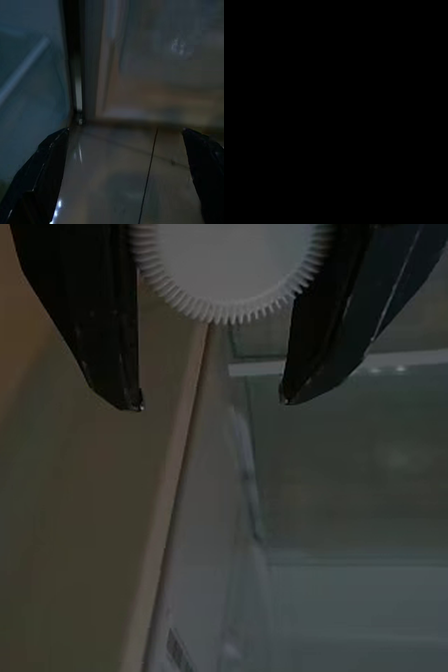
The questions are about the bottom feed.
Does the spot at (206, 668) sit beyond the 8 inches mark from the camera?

yes

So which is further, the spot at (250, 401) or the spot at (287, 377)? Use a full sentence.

Of the spot at (250, 401) and the spot at (287, 377), the more distant from the viewpoint is the spot at (250, 401).

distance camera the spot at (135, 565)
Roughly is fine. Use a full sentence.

From where the picture was taken, the spot at (135, 565) is about 6 inches away.

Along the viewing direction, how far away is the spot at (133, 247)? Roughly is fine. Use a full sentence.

In this image, the depth of the spot at (133, 247) is roughly 3 inches.

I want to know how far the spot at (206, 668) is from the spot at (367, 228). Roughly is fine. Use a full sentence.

The real-world distance between the spot at (206, 668) and the spot at (367, 228) is approximately 11 inches.

